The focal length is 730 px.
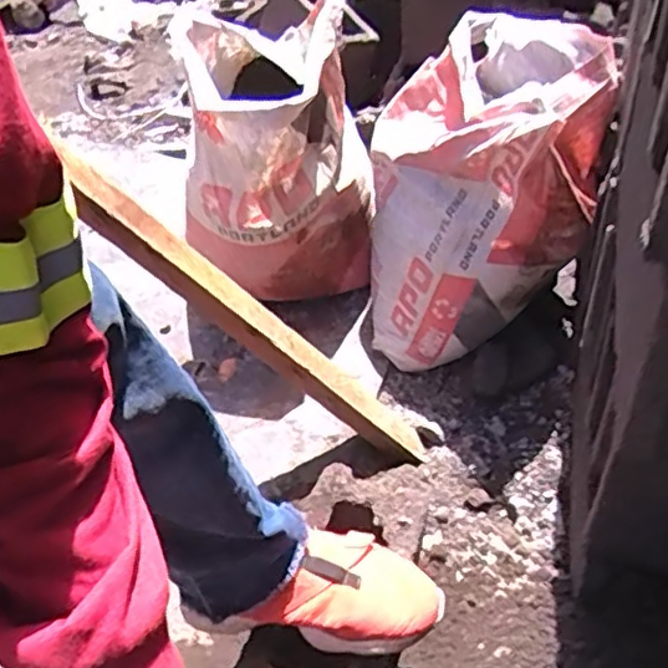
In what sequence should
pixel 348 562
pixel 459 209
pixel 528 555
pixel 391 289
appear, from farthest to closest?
pixel 391 289 → pixel 459 209 → pixel 528 555 → pixel 348 562

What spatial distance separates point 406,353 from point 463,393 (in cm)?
11.1

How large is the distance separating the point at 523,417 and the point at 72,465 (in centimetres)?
90.7

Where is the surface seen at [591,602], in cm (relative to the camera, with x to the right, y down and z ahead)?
(27.4, 28.6, 76.7)

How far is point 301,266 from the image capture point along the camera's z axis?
116.8 cm

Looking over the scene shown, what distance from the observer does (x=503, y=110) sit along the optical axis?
96.0cm

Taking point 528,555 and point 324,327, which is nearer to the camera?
point 528,555

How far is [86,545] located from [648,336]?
1.352 ft

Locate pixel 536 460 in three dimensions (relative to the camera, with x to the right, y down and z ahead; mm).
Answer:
(294, 184, 1049)

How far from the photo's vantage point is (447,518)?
990mm

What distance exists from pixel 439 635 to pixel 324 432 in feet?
1.242

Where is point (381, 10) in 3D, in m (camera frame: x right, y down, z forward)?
(0.107, -0.728, 1.662)

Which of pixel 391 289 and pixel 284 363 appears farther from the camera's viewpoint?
pixel 391 289

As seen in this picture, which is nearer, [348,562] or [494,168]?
[348,562]

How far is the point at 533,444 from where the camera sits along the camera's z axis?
1.076 meters

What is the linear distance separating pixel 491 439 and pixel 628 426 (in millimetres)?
512

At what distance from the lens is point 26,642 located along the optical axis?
295 millimetres

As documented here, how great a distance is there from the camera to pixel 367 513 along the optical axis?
0.803 meters

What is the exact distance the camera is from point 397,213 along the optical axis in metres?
1.094

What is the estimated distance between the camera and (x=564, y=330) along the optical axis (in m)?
1.199

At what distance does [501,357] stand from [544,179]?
12.66 inches

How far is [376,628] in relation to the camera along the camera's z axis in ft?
2.148

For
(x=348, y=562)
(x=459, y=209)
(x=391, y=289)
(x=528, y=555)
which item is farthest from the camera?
(x=391, y=289)
